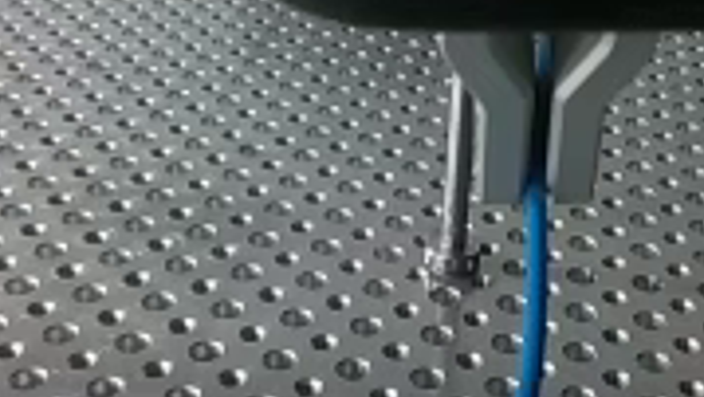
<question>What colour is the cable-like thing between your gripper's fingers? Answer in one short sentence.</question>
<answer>It is blue.</answer>
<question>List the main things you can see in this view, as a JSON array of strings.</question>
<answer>["grey gripper fingers", "blue cable", "thin metal post", "metal surface with a regular dotted pattern"]</answer>
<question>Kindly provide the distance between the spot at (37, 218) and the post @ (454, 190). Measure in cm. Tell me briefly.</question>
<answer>I'd say 13.3cm.</answer>
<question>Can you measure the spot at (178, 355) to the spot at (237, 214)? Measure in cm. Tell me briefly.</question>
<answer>Best guess: 7.8cm.</answer>
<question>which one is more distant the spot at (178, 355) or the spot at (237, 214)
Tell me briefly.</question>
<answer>Looks like the spot at (237, 214).</answer>
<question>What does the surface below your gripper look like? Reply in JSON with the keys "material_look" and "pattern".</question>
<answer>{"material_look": "grey metal", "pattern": "rows of small round holes or dimples"}</answer>
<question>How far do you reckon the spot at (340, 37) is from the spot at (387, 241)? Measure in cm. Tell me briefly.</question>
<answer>About 17.9cm apart.</answer>
